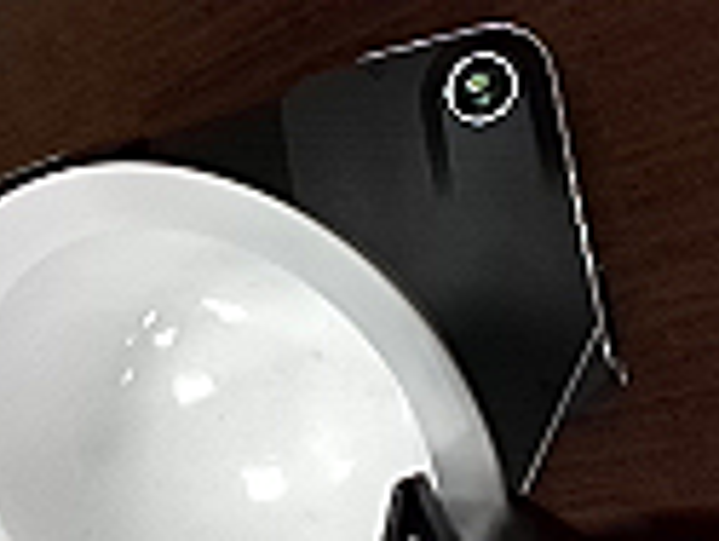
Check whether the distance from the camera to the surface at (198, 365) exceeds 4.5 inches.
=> yes
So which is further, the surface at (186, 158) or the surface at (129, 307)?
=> the surface at (186, 158)
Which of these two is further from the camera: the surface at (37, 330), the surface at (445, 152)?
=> the surface at (445, 152)
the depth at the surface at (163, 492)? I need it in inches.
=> 6.5 inches
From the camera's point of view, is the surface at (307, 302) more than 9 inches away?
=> no
